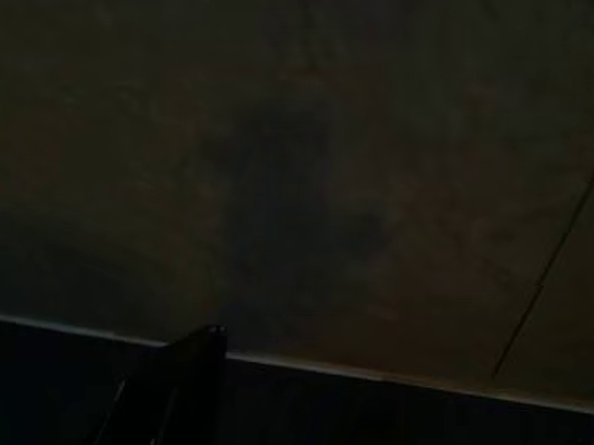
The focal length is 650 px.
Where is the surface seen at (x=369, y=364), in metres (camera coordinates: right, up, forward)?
(0.080, -0.158, 0.704)

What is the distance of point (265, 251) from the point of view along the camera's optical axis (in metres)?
0.518

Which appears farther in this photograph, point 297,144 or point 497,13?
point 297,144

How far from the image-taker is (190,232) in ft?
1.687

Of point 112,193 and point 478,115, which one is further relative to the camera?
point 112,193

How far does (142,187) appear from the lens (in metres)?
0.477

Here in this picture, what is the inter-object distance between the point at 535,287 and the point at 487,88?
0.687ft

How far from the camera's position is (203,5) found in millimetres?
336

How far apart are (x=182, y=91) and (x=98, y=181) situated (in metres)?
0.129

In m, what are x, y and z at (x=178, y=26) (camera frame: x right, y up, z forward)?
(-0.062, 0.103, 0.350)

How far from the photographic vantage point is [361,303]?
567 mm

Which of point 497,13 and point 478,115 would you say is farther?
point 478,115

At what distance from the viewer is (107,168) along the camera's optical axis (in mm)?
466

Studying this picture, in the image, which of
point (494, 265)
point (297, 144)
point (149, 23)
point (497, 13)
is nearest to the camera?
point (497, 13)

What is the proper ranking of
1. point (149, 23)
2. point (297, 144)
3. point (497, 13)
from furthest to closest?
point (297, 144)
point (149, 23)
point (497, 13)

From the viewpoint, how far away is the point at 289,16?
33.0cm

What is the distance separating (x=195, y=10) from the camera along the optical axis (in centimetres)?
33.9

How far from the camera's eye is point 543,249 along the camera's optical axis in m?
0.445

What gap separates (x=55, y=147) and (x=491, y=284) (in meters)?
0.334

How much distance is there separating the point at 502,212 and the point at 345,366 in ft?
1.152

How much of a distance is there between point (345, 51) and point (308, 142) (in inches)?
2.95

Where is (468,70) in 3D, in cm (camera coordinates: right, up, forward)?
(9.0, 7.9, 33.3)

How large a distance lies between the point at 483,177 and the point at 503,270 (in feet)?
0.361
